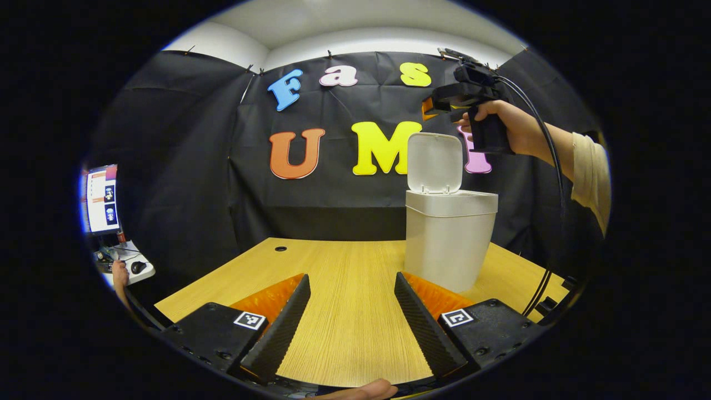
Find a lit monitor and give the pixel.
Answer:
[103,198]

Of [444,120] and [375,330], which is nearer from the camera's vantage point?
[375,330]

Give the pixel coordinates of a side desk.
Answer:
[141, 275]

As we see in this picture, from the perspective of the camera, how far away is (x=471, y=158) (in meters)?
0.735

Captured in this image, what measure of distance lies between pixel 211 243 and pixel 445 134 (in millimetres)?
1414

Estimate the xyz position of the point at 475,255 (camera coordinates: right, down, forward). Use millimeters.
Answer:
(264, 123, 304)

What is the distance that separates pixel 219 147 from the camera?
2.389 feet

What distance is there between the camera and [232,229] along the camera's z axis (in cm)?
84.6

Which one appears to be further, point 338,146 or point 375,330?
point 338,146

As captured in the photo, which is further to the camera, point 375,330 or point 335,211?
point 335,211

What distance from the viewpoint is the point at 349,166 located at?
31.82 inches

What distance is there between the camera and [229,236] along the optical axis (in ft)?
2.697

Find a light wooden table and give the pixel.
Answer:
(344, 289)

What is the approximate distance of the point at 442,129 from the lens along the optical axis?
798 millimetres

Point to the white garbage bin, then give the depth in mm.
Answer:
[449, 244], 303 mm

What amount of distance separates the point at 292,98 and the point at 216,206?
0.799 metres

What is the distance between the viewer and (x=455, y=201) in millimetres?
287

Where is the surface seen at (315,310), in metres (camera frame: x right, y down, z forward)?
(-0.079, 0.256, 0.311)

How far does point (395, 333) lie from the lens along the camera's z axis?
0.773 feet

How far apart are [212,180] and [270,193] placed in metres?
0.356

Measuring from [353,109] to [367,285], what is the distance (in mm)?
866
